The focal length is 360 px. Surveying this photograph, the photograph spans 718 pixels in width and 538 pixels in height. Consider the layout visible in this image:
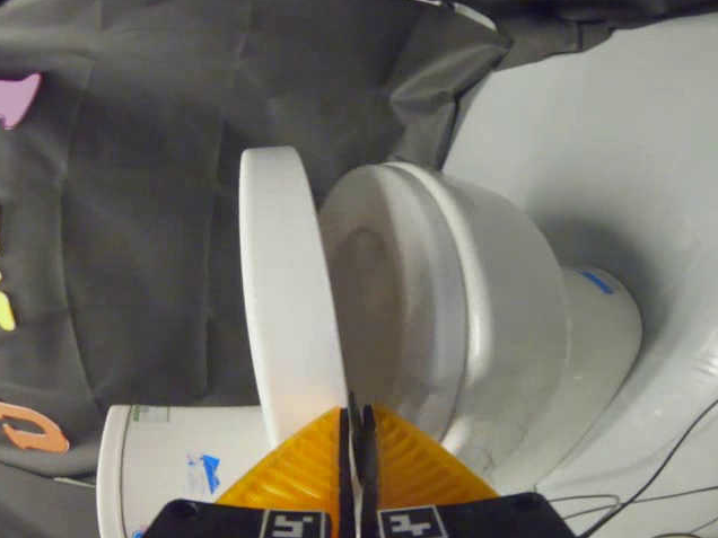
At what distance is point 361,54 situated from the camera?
29.02 inches

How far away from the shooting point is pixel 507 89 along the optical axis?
68.5cm

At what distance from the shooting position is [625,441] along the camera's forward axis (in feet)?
0.972

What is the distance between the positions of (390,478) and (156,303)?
0.972 metres

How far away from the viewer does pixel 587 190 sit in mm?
468

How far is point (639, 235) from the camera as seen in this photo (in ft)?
1.217

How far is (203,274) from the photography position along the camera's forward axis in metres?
0.906

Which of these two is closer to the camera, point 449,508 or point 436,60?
point 449,508

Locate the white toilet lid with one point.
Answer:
[292,293]

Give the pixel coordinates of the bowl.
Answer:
[528,327]

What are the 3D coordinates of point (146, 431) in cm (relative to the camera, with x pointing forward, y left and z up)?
(45.8, 34.5, -30.5)

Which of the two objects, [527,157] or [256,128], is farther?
[256,128]

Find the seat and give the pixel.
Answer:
(416, 305)

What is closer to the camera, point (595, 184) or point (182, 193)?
point (595, 184)

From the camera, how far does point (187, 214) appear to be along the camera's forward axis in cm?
82.3

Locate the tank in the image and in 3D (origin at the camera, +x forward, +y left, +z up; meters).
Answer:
[167, 481], at (0.375, 0.272, -0.348)

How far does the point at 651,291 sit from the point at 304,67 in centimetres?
85.8

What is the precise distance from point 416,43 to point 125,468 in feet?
3.704

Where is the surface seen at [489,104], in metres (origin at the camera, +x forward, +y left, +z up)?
(0.756, -0.317, 0.458)

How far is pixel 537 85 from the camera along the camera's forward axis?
0.577 metres

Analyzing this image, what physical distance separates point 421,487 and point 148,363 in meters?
1.104
